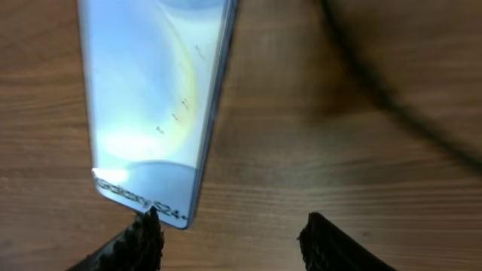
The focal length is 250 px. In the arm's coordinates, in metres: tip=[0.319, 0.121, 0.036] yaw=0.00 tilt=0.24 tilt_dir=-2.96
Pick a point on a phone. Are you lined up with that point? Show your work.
Phone: pixel (156, 41)
Spot straight below the gripper: (258, 162)
Error right in the picture ≈ -0.047 m
Error up in the picture ≈ 0.062 m
Picture right, in the arm's axes = (cos(yaw), sin(yaw)) = (cos(0.00), sin(0.00)) = (1.000, 0.000)
Picture up, in the arm's axes = (-sin(yaw), cos(yaw)) = (0.000, 1.000)
Move = error right × picture right + error up × picture up = -0.047 × (1.000, 0.000) + 0.062 × (0.000, 1.000) = (-0.047, 0.062) m
Goal = tip + move = (0.319, 0.121) + (-0.047, 0.062) = (0.272, 0.183) m
Length of the move = √((-0.047)² + 0.062²) = 0.078 m
Lined up (within 0.02 m)? 0.078 ≥ 0.02, so no
